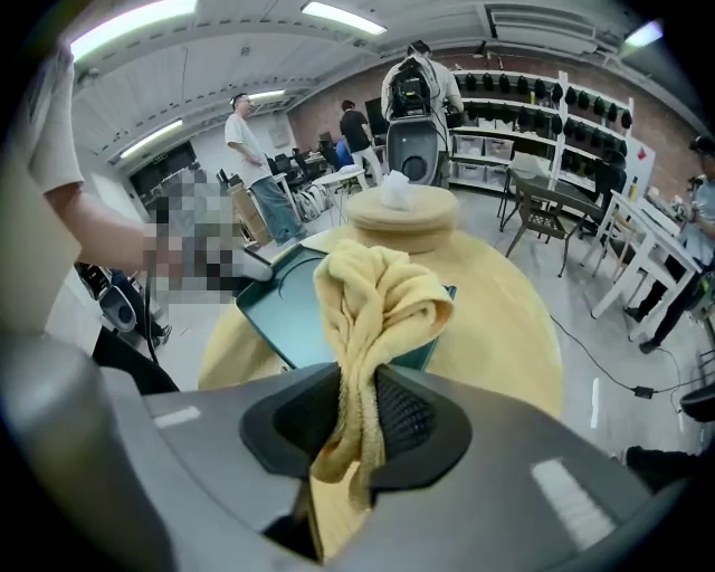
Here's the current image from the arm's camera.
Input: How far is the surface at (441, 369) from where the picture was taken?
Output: 6.6 inches.
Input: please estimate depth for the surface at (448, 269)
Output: 10.5 inches.
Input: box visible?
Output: Yes.
